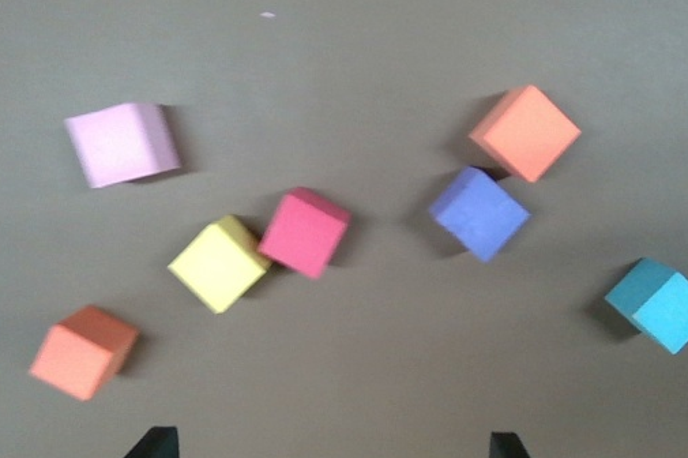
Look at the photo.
Seen from the camera, does reaching the orange block located at (86, 348) from its right put the hand between the light blue block located at (655, 297) and the orange block located at (86, 348)?
[a] yes
[b] no
a
Suppose the image is mirrored top-to-bottom; is the purple block located at (123, 143) then positioned lower in it than the light blue block located at (655, 297)?
[a] no
[b] yes
b
If you stood opposite the camera facing the lens, which side is the light blue block located at (655, 297) on, left or right?
[a] left
[b] right
a
Sliding the purple block located at (123, 143) straight sideways out of the frame, which way is the longer trip, right or left?
[a] left
[b] right
b
